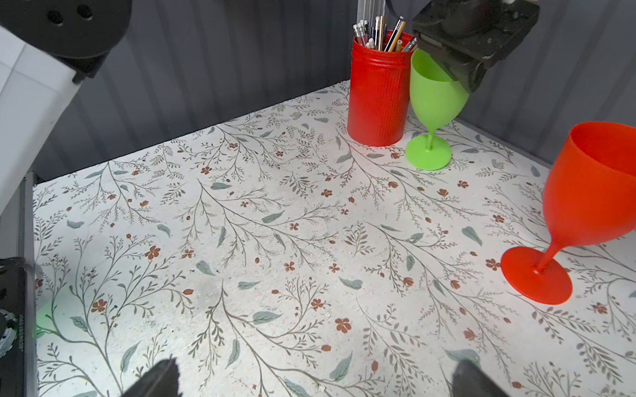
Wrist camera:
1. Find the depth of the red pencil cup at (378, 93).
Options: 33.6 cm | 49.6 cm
49.6 cm
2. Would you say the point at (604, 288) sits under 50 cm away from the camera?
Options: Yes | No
Yes
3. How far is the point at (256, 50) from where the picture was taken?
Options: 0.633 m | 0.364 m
0.633 m
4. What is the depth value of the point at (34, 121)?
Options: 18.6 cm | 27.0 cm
18.6 cm
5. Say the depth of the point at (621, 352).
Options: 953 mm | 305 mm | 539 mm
305 mm
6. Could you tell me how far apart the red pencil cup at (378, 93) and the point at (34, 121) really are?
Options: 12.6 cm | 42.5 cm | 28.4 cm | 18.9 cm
42.5 cm
